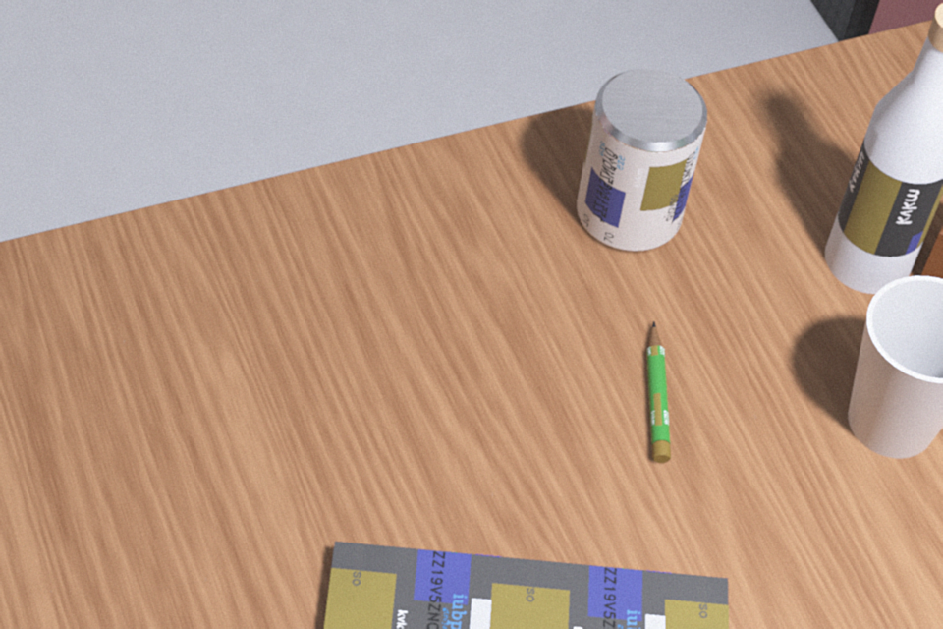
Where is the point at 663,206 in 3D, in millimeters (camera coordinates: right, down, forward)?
(128, -72, 1280)

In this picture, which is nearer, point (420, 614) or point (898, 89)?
point (420, 614)

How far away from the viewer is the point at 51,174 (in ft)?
8.133

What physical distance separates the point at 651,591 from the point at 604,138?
29.9 cm

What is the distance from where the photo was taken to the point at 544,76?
8.701 feet

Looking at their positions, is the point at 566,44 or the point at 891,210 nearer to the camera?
the point at 891,210

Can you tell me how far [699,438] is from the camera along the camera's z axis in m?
1.229

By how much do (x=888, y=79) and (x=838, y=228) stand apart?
0.196 metres

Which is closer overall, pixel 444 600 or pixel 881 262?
pixel 444 600

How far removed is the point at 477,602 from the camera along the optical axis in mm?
1130

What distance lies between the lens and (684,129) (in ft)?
4.069

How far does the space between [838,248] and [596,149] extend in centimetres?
18.2

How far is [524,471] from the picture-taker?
1204 millimetres

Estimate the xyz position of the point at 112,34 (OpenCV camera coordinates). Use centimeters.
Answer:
(-49.4, -38.5, 263.7)

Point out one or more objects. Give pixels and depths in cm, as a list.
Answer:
- marker (658, 399): 123.0 cm
- cup (886, 388): 117.1 cm

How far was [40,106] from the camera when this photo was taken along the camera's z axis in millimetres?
2548

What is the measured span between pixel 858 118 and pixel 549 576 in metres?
0.467

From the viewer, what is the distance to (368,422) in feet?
3.994
